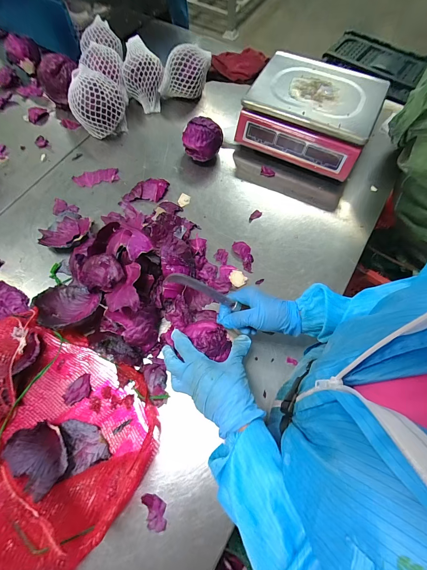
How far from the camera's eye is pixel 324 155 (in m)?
0.625

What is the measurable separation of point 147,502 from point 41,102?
100.9 cm

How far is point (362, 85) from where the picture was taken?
63.5 cm

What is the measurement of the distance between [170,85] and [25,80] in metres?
0.462

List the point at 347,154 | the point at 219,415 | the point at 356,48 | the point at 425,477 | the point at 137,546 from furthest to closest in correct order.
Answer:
the point at 356,48 > the point at 347,154 > the point at 137,546 > the point at 219,415 > the point at 425,477

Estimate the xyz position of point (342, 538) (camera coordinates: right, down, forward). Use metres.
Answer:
(0.077, 0.151, 0.162)

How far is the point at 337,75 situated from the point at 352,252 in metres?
0.434

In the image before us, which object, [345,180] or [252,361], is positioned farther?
[345,180]

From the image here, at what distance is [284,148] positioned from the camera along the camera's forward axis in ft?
2.152

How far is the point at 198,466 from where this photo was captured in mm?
442

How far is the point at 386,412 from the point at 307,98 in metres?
0.695

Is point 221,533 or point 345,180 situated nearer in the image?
point 221,533

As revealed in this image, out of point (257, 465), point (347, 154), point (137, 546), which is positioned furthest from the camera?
point (347, 154)

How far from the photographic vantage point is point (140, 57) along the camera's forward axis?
702 mm

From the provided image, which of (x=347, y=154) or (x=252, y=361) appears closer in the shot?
(x=252, y=361)

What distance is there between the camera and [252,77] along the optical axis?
0.808 meters

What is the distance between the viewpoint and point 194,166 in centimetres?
69.3

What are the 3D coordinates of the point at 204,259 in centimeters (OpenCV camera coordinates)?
(-2.0, -5.4, 57.4)

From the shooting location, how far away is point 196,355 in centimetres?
38.7

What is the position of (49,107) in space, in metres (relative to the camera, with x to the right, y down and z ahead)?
(-0.465, -0.503, 0.770)

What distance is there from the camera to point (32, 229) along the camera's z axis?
617 millimetres

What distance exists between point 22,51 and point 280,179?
2.684 ft

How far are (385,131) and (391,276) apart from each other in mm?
507
